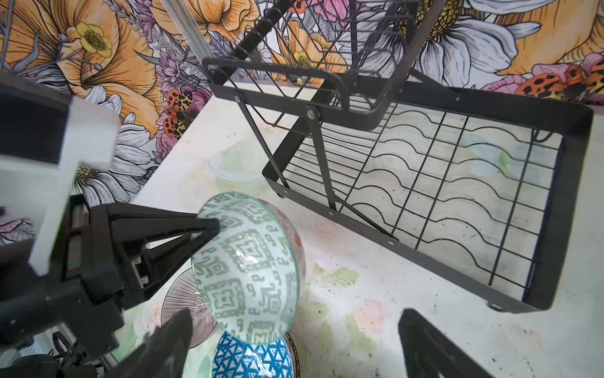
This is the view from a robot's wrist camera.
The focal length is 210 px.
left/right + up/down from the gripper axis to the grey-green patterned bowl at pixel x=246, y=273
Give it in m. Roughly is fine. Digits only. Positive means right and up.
(-0.05, -0.07)
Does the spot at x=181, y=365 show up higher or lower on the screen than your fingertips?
lower
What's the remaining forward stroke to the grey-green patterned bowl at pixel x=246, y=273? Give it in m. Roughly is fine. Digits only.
0.10
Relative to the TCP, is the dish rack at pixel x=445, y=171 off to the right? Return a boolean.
true
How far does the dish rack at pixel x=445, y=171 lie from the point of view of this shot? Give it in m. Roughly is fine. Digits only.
0.35
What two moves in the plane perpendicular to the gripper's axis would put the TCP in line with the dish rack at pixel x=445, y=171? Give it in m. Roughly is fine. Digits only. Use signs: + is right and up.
(0.25, -0.03)
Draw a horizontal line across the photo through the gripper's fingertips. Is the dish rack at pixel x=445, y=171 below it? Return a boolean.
false
